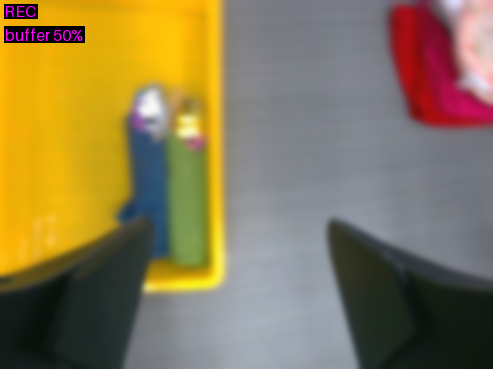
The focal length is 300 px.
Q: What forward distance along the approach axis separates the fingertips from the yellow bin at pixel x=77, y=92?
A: Approx. 10.4 inches
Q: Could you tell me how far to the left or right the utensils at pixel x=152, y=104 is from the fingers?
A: Left 4.5 inches
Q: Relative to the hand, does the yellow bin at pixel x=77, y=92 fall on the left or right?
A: Left
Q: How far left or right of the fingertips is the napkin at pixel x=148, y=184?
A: Left 4.8 inches
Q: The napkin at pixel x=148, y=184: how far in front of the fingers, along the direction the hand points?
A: Approx. 6.5 inches
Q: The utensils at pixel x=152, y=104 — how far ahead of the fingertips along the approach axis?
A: Approx. 9.7 inches
